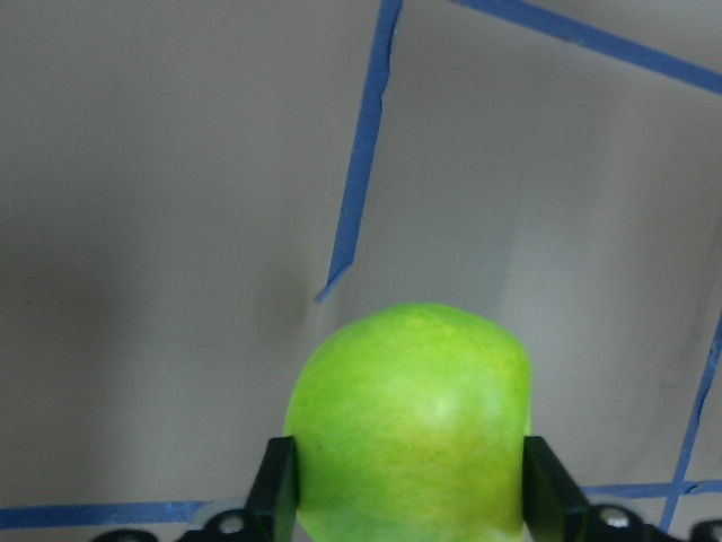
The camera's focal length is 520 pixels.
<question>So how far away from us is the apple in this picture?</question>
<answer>139 millimetres</answer>
